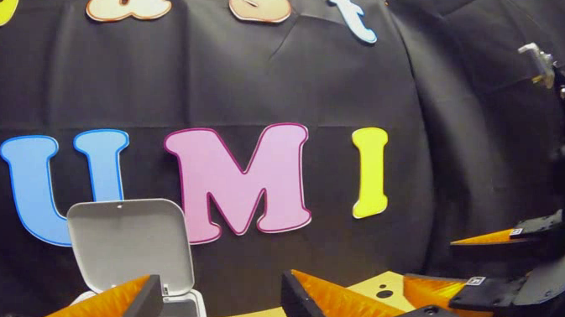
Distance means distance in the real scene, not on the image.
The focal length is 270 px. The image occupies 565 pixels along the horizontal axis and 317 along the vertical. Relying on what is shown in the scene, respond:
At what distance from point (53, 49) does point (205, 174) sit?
528 mm

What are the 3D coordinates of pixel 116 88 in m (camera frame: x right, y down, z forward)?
(-0.365, -0.182, 0.497)

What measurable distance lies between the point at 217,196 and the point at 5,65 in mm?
682

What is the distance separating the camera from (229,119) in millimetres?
613

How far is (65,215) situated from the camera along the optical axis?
0.439 m

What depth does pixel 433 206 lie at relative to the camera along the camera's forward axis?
91.1 cm

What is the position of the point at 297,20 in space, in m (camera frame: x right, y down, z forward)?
(0.069, -0.466, 0.714)

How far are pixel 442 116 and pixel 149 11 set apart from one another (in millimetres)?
1006

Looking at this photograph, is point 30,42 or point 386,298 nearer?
point 30,42

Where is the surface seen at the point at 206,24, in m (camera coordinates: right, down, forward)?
(-0.179, -0.396, 0.595)

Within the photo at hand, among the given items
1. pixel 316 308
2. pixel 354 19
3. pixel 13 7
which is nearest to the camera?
pixel 316 308

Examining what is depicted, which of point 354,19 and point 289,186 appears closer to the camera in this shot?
point 289,186

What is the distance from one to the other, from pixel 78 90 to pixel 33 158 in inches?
8.29

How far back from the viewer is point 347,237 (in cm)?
75.1

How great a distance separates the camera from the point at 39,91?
0.407 meters

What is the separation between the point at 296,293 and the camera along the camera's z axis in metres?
0.116

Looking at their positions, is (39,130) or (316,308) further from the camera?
(39,130)

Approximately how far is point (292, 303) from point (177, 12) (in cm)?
72.8

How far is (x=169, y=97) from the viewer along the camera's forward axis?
55.2 cm

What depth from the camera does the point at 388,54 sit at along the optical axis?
859 mm

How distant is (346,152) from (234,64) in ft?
1.303

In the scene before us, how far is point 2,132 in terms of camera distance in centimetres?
36.2

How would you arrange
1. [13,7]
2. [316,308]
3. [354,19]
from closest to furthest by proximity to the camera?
1. [316,308]
2. [13,7]
3. [354,19]
